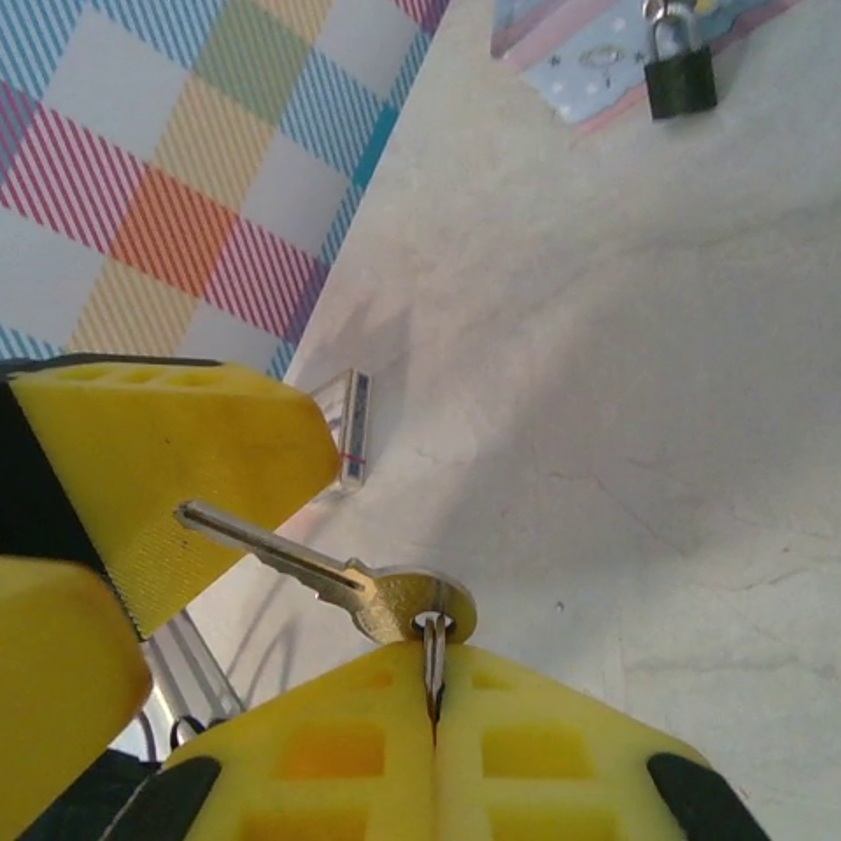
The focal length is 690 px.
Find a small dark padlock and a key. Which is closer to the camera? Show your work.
Small dark padlock: pixel (680, 79), depth ~ 32.9 cm
Key: pixel (384, 600), depth ~ 9.0 cm
Comparison: 9.0 < 32.9
Closer: key
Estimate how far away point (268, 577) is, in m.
0.513
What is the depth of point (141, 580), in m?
0.137
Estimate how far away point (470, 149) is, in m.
0.503
